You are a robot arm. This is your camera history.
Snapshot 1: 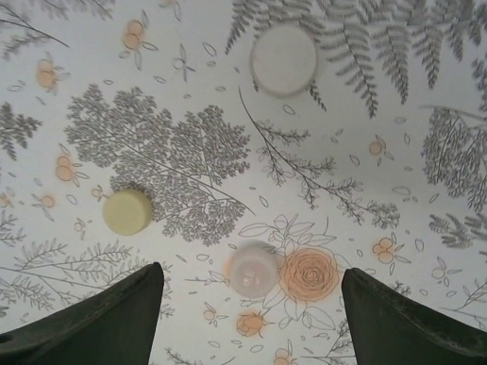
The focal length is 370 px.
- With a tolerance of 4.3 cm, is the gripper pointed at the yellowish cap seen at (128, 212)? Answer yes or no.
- No.
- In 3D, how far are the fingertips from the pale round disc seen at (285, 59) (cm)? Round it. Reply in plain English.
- 14 cm away.
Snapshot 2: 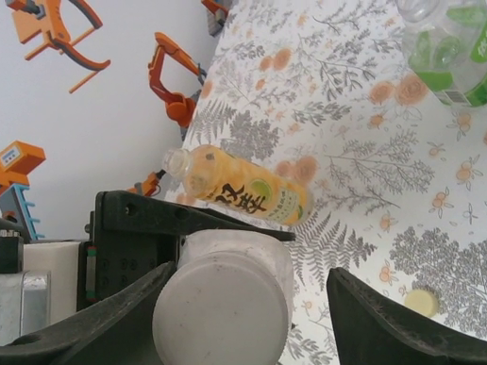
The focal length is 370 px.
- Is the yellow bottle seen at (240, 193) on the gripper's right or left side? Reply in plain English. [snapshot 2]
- I'd say left.
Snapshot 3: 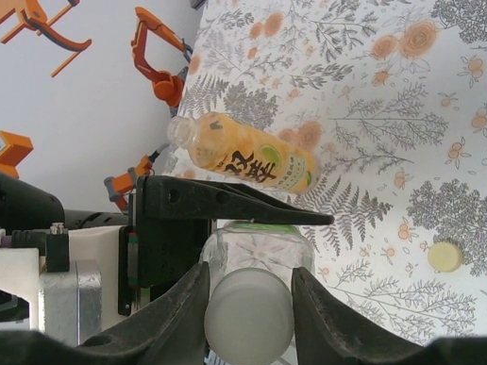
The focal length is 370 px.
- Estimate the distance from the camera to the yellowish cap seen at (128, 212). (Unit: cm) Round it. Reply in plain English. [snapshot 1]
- Looks like 24 cm.
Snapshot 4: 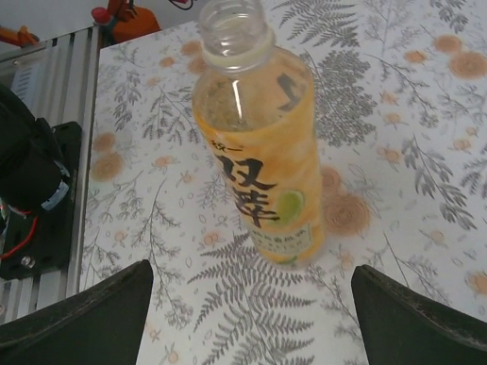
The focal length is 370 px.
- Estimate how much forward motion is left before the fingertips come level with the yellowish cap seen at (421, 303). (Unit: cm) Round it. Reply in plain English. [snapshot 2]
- About 10 cm, forward only.
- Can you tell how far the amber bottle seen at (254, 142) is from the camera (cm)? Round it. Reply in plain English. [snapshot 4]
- About 17 cm.
